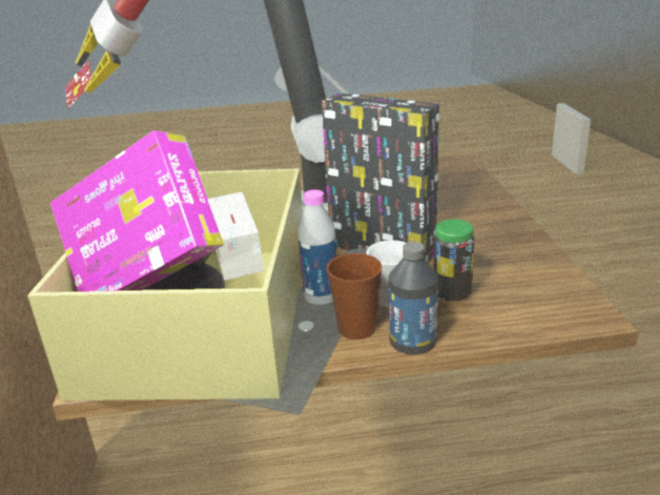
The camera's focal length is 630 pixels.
Which object lies further away from the lens, point <446, 200> or the cup near <355, 294>?

Point <446, 200>.

Which object lies further away from the lens, point <369, 447> or the card near <78, 84>?

Point <369, 447>.

Which object lies further away from the lens, point <173, 350> or point <547, 303>?

Point <547, 303>.

Which object lies further away from the lens, point <470, 379> or point <147, 200>?

Point <470, 379>.

If you measured straight from the cup near <355, 294> to the box near <236, 236> with a ruler, what would you get?

About 18.9 cm.

Work out how far the box near <236, 236> is from the camera's viewpoint.

About 90.5 cm.

What's the distance to point <132, 261> from the camera position?

About 81.8 cm.

